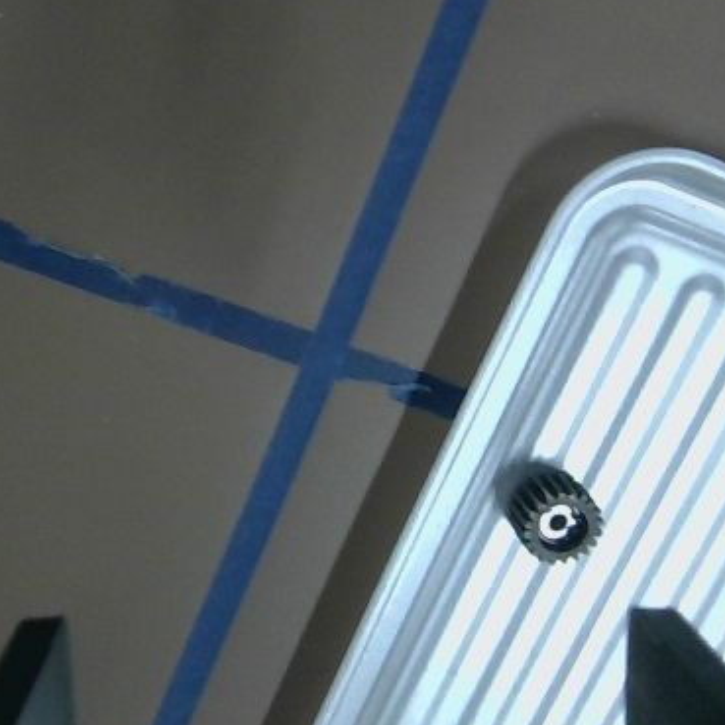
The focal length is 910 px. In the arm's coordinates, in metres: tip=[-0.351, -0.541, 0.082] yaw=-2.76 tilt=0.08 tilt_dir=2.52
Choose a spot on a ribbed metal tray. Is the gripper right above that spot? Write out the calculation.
Ribbed metal tray: pixel (696, 348)
Where the gripper would land: (307, 470)
Offset right in the picture ≈ 0.099 m
Offset up in the picture ≈ 0.030 m
Picture right, in the arm's axes = (cos(yaw), sin(yaw)) = (cos(-2.76), sin(-2.76)) = (-0.928, -0.372)
Picture up, in the arm's axes = (-sin(yaw), cos(yaw)) = (0.372, -0.928)
Move = offset right × picture right + offset up × picture up = 0.099 × (-0.928, -0.372) + 0.030 × (0.372, -0.928) = (-0.081, -0.065) m
Target = tip + move = (-0.351, -0.541) + (-0.081, -0.065) = (-0.432, -0.606) m
Distance to move = √((-0.081)² + (-0.065)²) = 0.104 m
Lined up (within 0.02 m)? 0.104 ≥ 0.02, so no
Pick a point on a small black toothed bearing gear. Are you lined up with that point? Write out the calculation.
Small black toothed bearing gear: pixel (553, 511)
Where the gripper would land: (307, 470)
Offset right in the picture ≈ 0.061 m
Offset up in the picture ≈ -0.008 m
Picture right, in the arm's axes = (cos(yaw), sin(yaw)) = (cos(-2.76), sin(-2.76)) = (-0.928, -0.372)
Picture up, in the arm's axes = (-sin(yaw), cos(yaw)) = (0.372, -0.928)
Move = offset right × picture right + offset up × picture up = 0.061 × (-0.928, -0.372) + (-0.008) × (0.372, -0.928) = (-0.060, -0.015) m
Target = tip + move = (-0.351, -0.541) + (-0.060, -0.015) = (-0.411, -0.556) m
Distance to move = √((-0.060)² + (-0.015)²) = 0.062 m
Lined up (within 0.02 m)? 0.062 ≥ 0.02, so no
